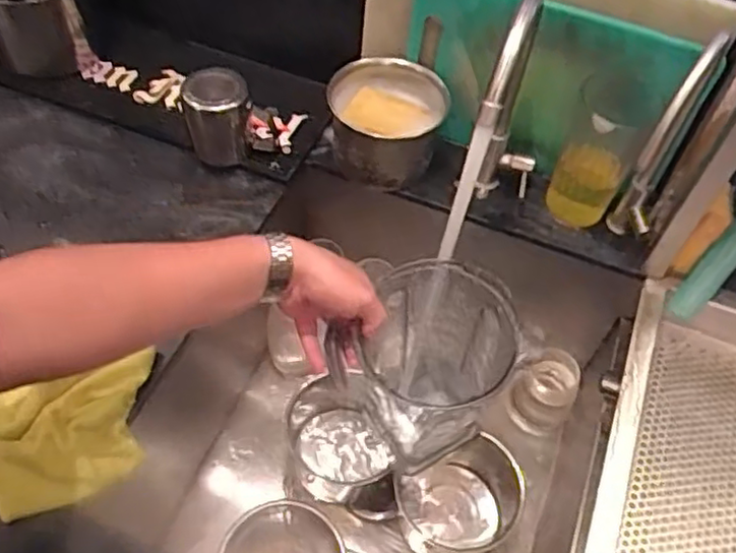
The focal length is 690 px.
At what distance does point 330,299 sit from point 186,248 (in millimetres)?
132

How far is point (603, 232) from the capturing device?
84.0 centimetres

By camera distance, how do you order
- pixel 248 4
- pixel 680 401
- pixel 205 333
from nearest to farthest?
pixel 680 401 < pixel 248 4 < pixel 205 333

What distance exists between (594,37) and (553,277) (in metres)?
0.338

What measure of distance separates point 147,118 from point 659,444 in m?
0.710

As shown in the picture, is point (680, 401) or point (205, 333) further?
point (205, 333)

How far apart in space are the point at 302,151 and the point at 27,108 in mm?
338

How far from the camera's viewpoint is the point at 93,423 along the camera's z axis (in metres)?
0.615

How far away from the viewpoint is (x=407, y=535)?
90.0cm

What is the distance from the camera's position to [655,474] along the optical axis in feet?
2.358

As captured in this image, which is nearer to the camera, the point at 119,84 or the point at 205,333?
the point at 119,84

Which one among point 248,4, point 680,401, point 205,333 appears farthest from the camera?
point 205,333

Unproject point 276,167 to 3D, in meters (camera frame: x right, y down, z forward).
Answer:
(-0.110, -0.131, 0.827)

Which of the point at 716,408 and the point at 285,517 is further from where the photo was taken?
the point at 285,517

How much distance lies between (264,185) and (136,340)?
13.11 inches

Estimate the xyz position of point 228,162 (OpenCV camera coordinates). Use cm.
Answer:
(-16.8, -13.8, 83.2)

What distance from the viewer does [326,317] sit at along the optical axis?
0.675m

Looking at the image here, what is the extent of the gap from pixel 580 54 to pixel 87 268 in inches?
21.22

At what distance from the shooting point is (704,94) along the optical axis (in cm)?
69.3

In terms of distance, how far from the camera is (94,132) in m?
0.844

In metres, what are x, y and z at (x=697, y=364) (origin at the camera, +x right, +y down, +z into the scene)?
(0.379, 0.101, 0.793)

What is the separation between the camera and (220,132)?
0.806 metres

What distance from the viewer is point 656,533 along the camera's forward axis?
2.269 ft
